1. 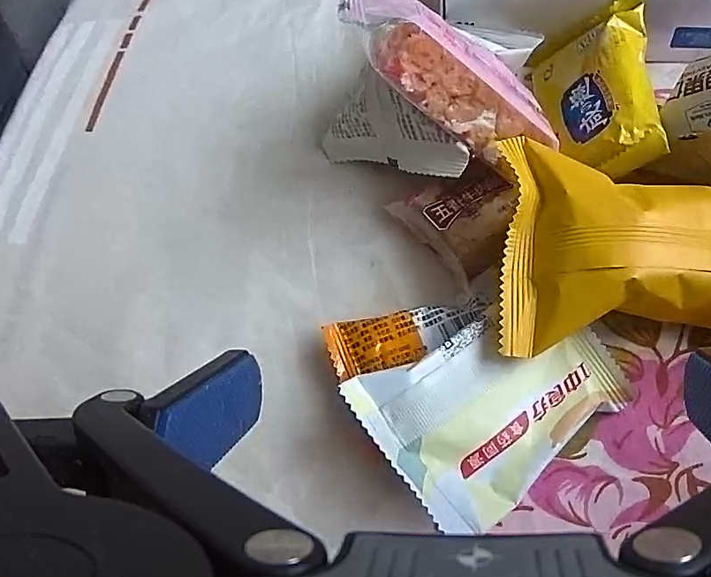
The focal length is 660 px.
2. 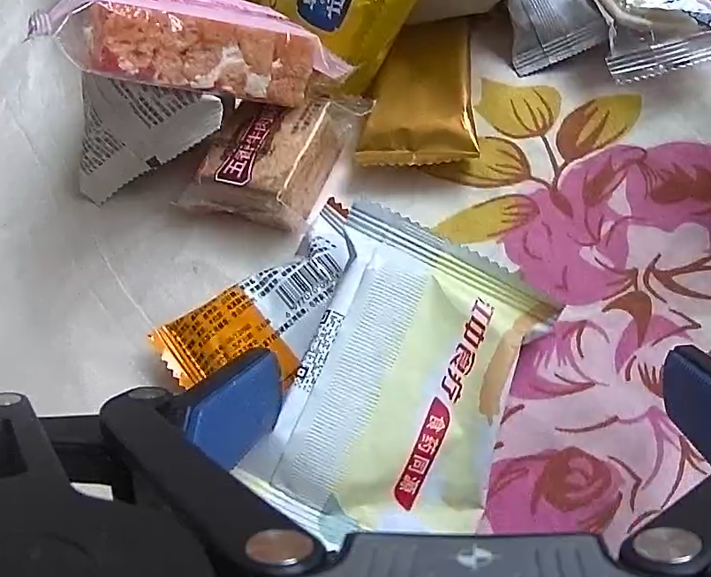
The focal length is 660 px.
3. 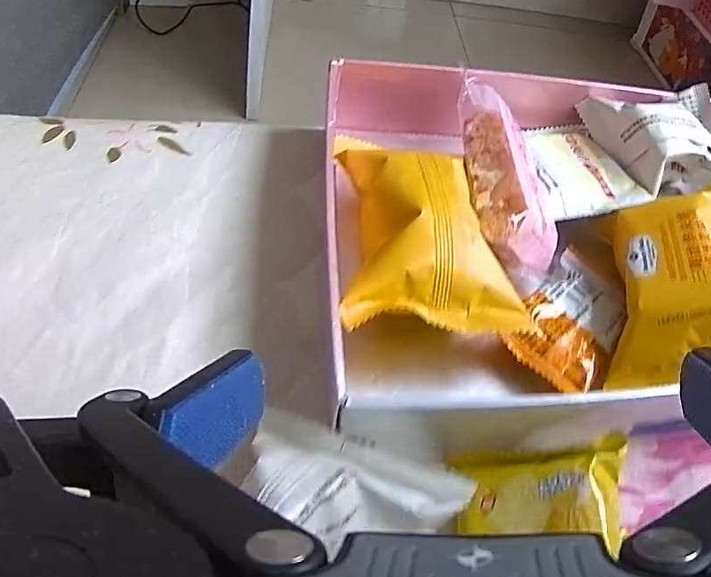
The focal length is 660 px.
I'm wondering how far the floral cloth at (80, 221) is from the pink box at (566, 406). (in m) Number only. 0.222
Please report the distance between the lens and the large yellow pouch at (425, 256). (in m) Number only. 0.243
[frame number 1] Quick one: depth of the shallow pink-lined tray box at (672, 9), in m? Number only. 0.247
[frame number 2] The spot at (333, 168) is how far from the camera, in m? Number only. 0.216
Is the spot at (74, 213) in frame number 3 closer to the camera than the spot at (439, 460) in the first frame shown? No
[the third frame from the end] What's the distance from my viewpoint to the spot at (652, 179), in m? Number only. 0.227
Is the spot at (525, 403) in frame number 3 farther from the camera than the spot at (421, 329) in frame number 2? Yes
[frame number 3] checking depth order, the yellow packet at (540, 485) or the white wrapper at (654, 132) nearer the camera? yellow packet
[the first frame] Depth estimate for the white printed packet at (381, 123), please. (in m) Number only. 0.245
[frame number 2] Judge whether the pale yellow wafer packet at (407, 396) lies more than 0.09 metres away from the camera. Yes
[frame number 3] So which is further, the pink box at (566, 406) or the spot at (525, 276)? spot at (525, 276)
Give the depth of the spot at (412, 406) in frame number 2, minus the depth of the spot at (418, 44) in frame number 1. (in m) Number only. -0.044
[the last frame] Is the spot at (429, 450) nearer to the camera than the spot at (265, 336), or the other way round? spot at (429, 450)
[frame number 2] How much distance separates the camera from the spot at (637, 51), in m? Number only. 0.201
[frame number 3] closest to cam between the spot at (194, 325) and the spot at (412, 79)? spot at (194, 325)
